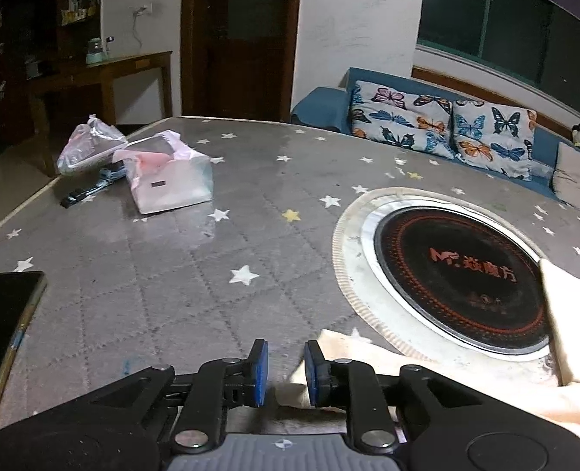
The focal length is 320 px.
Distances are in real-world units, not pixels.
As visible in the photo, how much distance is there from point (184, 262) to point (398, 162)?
41.4 centimetres

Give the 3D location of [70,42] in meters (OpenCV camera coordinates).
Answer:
(-2.005, -1.881, 2.042)

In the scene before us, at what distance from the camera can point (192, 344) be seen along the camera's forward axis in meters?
0.205

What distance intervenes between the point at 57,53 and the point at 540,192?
4127mm

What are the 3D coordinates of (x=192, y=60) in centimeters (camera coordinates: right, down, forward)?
(-73.0, -136.2, 210.9)

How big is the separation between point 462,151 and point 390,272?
5.894 ft

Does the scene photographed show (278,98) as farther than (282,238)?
Yes

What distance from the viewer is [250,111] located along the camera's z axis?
247.0cm

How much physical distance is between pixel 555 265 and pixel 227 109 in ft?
8.646

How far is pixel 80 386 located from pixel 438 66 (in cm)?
270.6

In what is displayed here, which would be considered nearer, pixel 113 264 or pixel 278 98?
pixel 113 264

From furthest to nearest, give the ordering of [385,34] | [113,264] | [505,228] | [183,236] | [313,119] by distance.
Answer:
[385,34]
[313,119]
[505,228]
[183,236]
[113,264]

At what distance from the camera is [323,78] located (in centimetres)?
199.4

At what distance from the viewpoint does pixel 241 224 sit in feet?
1.074

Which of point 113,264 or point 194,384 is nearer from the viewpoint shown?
point 194,384

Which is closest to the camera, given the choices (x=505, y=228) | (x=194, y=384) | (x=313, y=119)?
(x=194, y=384)

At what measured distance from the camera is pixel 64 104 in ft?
6.894

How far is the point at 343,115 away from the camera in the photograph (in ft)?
4.960

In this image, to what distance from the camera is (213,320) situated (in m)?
0.224

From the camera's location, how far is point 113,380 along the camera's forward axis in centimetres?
17.2

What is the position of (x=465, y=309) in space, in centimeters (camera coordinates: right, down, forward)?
(16.1, 6.4, 25.6)

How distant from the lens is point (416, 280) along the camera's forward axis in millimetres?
284
